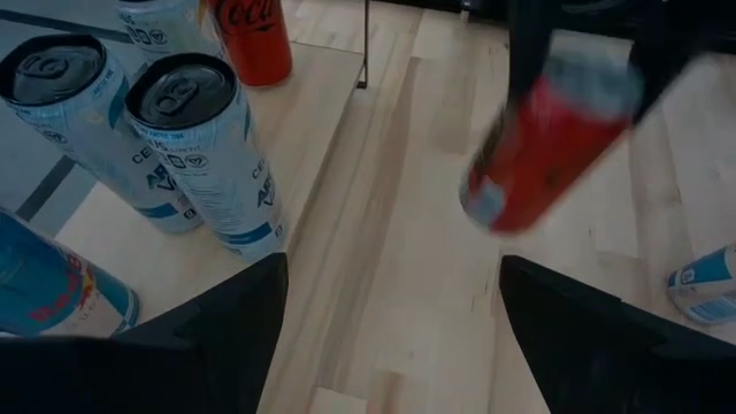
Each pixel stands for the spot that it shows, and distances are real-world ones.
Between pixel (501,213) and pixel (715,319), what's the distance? 9.1 inches
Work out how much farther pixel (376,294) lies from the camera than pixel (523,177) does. 4.8 inches
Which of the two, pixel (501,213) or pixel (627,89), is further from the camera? pixel (501,213)
